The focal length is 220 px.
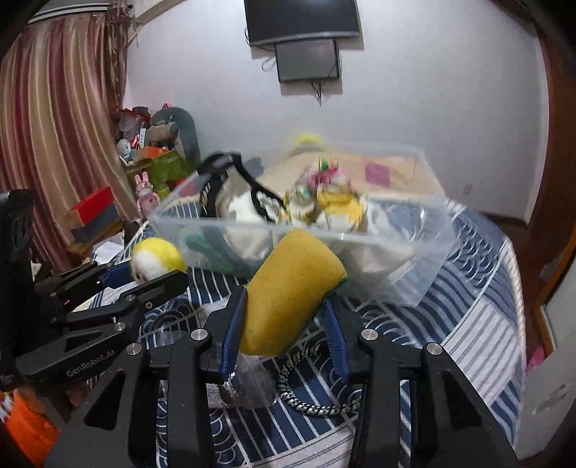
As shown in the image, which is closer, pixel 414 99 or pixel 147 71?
pixel 414 99

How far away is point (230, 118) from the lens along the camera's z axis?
1.482 m

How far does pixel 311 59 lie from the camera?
104.4 centimetres

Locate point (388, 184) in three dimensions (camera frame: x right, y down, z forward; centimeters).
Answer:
(13.2, -6.8, 24.8)

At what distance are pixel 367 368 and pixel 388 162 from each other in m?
0.232

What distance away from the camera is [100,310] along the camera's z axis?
0.093m

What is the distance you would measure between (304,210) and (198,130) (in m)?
1.814

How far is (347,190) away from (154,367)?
5.88 inches

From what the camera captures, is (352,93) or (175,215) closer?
(175,215)

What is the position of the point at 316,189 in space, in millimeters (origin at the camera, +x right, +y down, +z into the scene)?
(26, -37, 164)

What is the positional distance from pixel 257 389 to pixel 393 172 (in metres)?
0.258

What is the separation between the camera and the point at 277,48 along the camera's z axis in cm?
104.3

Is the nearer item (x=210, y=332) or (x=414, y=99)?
(x=210, y=332)

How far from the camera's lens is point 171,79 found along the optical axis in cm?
134.0

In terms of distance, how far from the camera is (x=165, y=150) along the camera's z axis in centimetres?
143.5

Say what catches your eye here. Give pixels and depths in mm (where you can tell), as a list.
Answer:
- braided black-and-white cord (310,410)
- yellow sponge (291,292): 102 mm

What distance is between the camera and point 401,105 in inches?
43.70

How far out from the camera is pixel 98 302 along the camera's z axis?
0.747 feet
